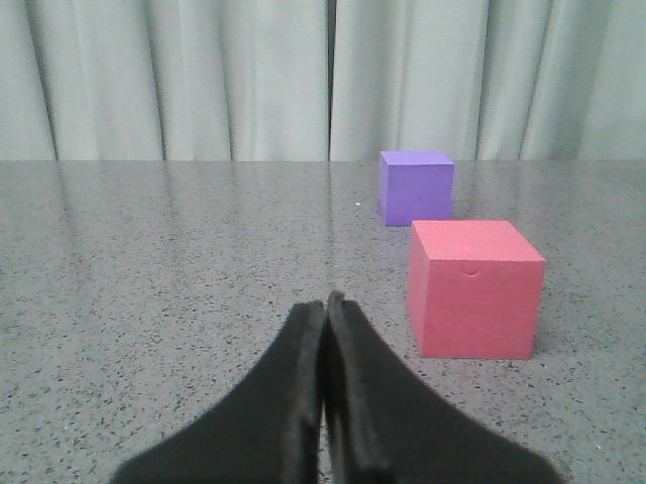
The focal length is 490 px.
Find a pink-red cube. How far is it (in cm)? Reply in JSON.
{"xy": [476, 272], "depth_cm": 25.2}
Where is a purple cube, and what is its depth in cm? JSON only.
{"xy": [416, 178], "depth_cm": 44.9}
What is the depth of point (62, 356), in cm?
27.5
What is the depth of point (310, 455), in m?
0.074
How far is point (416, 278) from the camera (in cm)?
28.9
